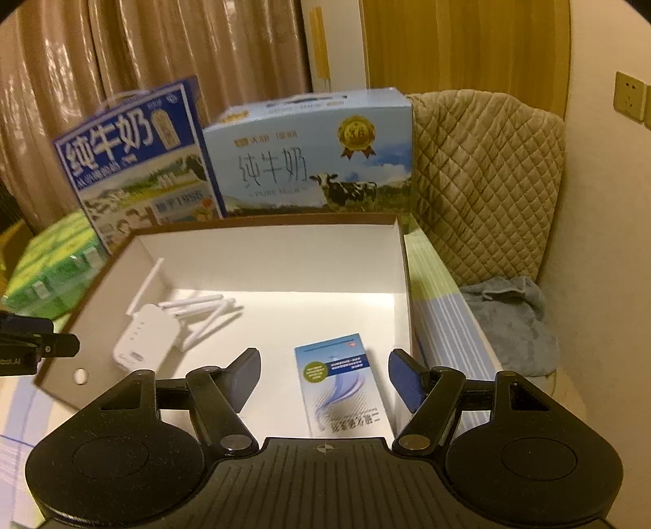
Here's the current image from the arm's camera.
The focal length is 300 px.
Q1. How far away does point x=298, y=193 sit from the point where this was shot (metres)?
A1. Around 0.393 m

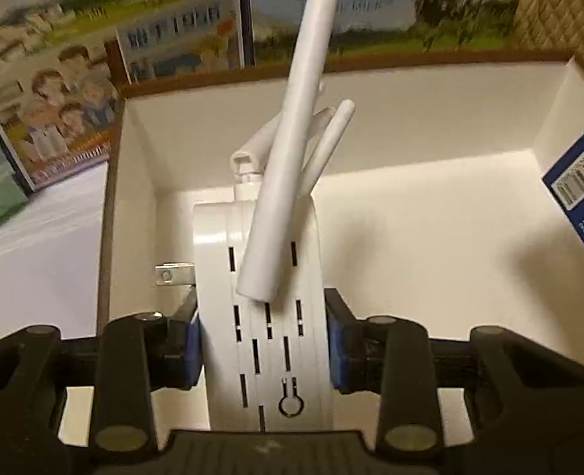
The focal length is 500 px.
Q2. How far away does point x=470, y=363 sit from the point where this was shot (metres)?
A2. Around 0.094 m

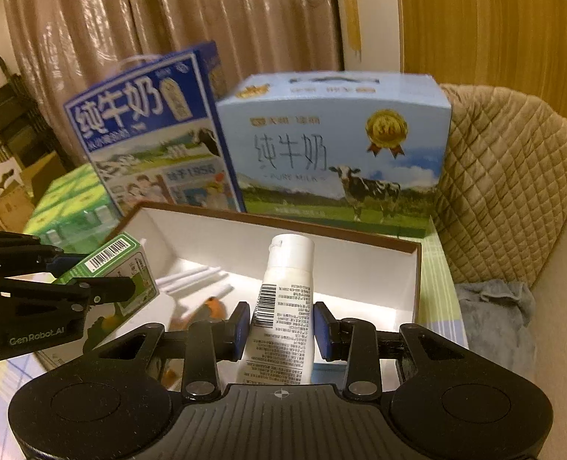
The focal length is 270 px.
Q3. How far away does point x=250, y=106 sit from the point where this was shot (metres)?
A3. Around 0.281 m

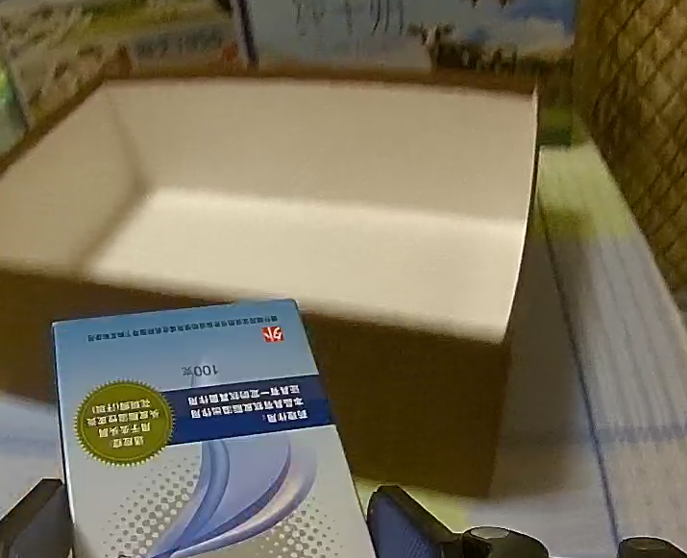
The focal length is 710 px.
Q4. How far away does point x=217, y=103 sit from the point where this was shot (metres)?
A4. Around 0.508 m

